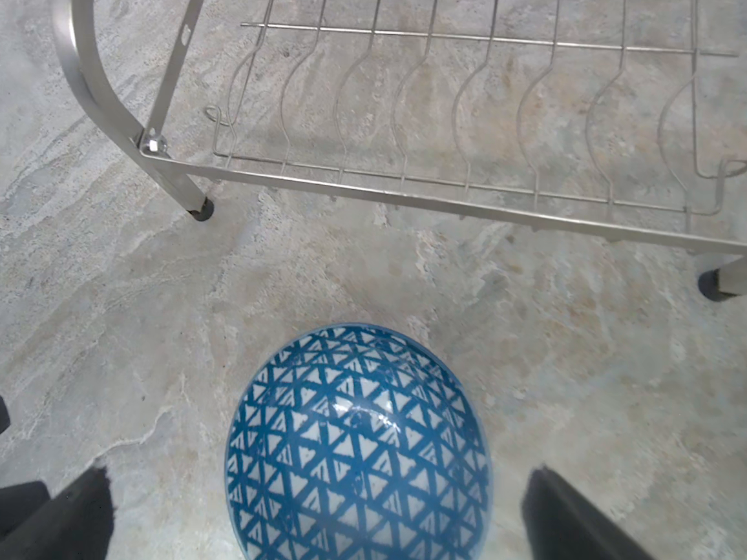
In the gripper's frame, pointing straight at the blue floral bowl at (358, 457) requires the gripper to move down.
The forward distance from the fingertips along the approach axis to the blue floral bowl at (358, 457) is 0.06 meters.
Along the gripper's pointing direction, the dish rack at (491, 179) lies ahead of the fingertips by 0.21 meters.
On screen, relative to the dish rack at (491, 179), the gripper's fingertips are lower.
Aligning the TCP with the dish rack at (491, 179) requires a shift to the right.
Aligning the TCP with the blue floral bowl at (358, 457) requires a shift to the right.
